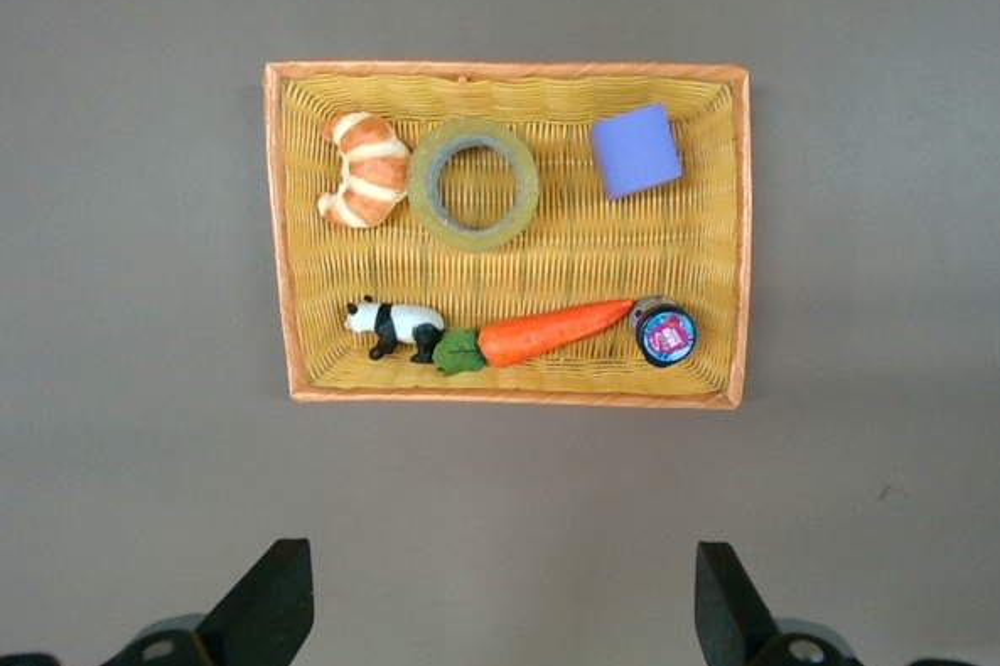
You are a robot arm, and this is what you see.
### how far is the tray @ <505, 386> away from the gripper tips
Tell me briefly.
The tray @ <505, 386> sits 41 centimeters from the gripper's fingertips.

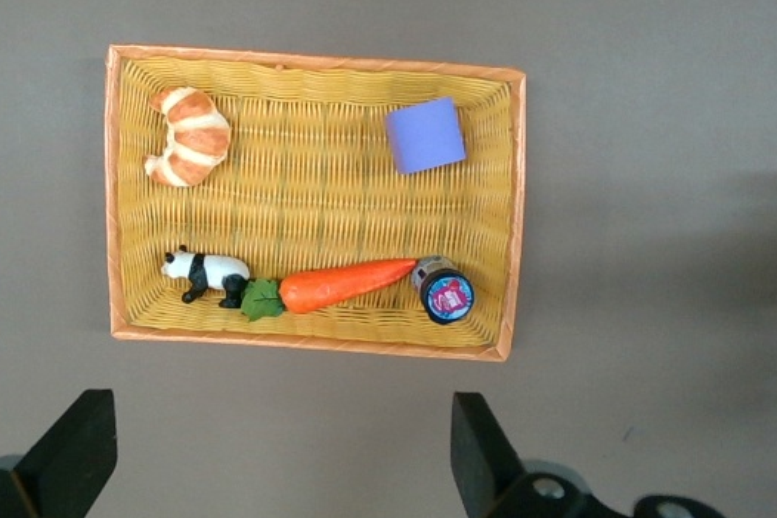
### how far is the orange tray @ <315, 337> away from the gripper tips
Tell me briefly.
The orange tray @ <315, 337> sits 40 centimeters from the gripper's fingertips.

